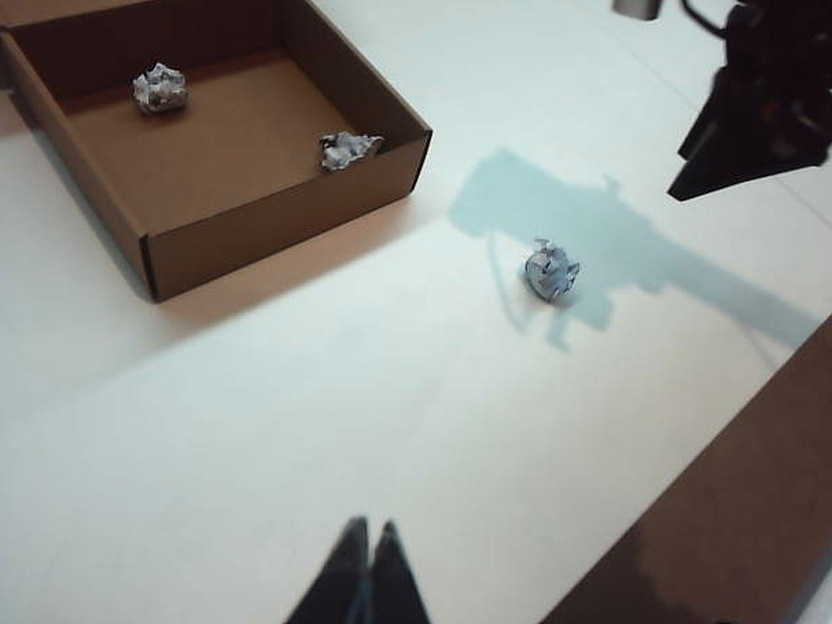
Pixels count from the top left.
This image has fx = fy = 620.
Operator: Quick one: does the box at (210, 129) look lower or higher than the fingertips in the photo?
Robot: higher
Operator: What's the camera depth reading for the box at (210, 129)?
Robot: 47.0 cm
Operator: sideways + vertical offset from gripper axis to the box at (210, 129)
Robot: 16.3 cm left and 3.9 cm down
